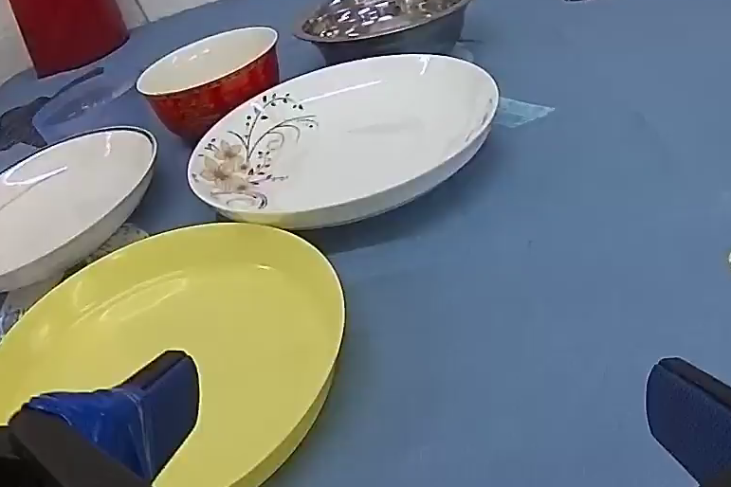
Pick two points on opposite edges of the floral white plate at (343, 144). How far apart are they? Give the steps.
Physical span ≈ 17.2 cm
Opposite edges: (193, 187), (498, 98)
Span in pixels = sqrt((498 - 193)^2 + (187 - 98)^2) = 318 px
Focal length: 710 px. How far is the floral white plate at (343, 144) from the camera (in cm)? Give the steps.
Depth = focal length * physical span / span in pixels = 710 * 17.2 / 318 = 38.4 cm
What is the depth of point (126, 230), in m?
0.399
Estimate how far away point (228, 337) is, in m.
0.295
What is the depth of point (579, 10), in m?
0.557
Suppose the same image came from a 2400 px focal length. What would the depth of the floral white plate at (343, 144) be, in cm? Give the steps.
Depth = focal length * physical span / span in pixels = 2400 * 17.2 / 318 = 129.8 cm
